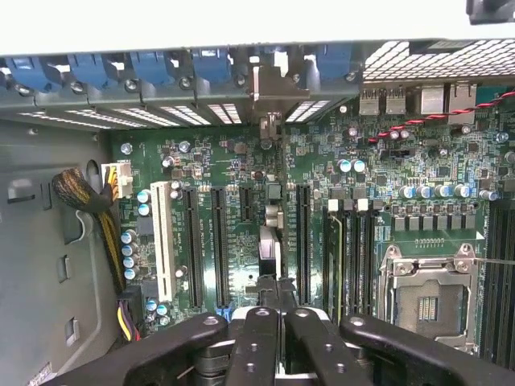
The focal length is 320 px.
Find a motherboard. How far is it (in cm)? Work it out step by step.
Location: (381, 231)
Endpoints: (120, 225), (501, 229)
Size in the image = sqrt((501 - 120)^2 + (229 - 225)^2) = 381 px
Physical size ≈ 28.2 cm
Distance = focal length * physical size / size in the image = 320 * 28.2 / 381 = 23.7 cm
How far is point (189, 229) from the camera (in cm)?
23.2
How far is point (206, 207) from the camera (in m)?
0.231
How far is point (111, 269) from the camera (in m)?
0.230
